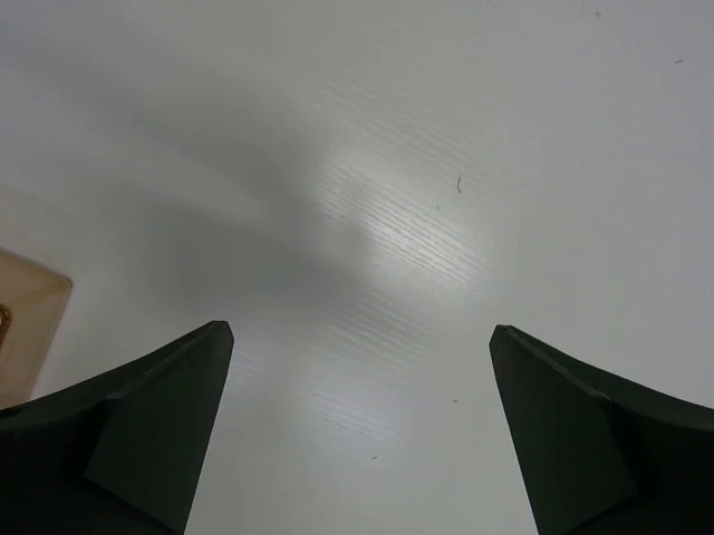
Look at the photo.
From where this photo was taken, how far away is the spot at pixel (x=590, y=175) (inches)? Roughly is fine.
11 inches
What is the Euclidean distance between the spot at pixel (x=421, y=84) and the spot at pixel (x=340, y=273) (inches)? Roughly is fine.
5 inches
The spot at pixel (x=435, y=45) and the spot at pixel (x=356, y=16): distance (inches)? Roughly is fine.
2 inches
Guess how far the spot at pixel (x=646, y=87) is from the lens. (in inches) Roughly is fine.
11 inches
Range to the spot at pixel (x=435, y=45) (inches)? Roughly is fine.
10 inches
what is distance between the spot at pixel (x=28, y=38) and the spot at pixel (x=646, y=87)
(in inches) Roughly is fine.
14 inches
